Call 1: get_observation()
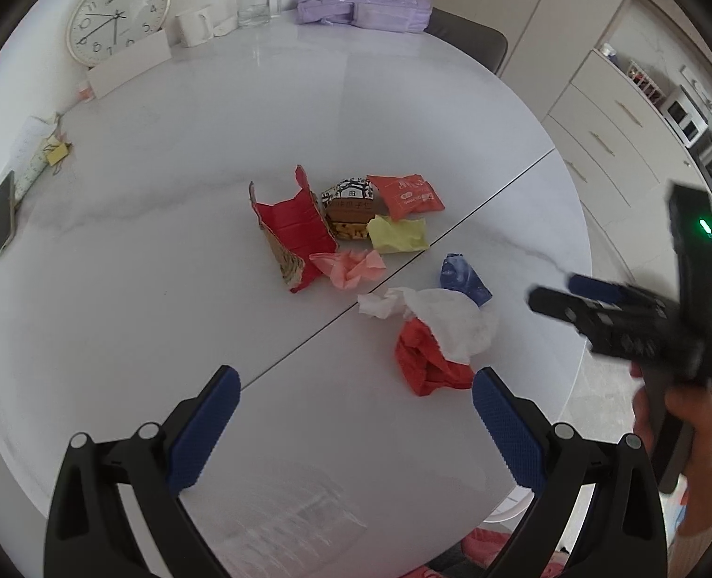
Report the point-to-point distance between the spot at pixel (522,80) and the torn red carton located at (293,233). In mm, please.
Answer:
1980 mm
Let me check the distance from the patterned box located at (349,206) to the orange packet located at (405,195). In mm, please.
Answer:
57 mm
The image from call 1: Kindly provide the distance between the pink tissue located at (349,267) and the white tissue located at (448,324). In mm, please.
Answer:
92 mm
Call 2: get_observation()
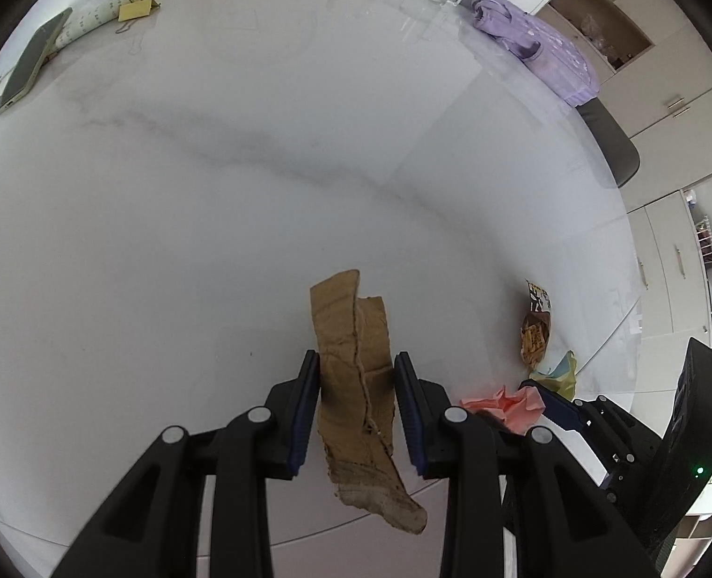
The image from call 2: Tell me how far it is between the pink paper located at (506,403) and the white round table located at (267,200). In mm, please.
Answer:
195 mm
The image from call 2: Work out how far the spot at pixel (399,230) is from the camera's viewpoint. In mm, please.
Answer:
176 mm
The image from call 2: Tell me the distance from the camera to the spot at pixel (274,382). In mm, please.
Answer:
133 mm
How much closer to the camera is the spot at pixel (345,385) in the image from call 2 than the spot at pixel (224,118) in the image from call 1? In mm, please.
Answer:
212 mm
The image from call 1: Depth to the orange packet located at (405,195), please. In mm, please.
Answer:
265 mm
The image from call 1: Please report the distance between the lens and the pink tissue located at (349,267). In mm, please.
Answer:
236 mm
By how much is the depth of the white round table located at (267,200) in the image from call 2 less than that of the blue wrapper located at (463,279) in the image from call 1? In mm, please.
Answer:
82 mm
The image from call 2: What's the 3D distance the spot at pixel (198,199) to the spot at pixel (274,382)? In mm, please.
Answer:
108 mm
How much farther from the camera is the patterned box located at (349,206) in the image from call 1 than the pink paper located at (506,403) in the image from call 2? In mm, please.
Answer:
92 mm
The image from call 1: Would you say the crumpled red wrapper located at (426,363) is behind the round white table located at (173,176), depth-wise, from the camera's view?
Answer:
no
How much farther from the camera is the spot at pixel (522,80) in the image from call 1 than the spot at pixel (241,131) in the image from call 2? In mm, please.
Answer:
1085 mm
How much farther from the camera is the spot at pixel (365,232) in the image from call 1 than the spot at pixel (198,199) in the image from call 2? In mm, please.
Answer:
118 mm
